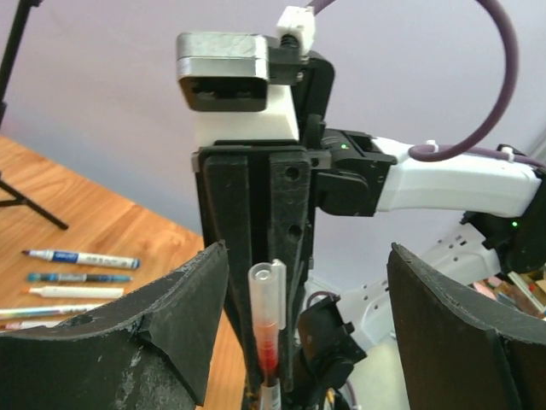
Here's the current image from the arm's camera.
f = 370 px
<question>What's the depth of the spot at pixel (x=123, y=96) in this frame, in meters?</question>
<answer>0.679</answer>
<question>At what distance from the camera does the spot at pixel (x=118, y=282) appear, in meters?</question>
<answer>0.520</answer>
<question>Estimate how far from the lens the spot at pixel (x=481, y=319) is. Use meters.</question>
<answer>0.073</answer>
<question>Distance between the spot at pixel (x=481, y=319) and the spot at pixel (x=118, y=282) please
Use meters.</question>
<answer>0.520</answer>
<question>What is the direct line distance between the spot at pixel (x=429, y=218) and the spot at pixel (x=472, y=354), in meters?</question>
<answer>0.715</answer>
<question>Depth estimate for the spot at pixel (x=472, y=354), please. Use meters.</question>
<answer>0.068</answer>
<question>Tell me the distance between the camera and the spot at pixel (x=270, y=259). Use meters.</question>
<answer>0.202</answer>
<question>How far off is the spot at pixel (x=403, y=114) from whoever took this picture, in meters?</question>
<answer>0.647</answer>
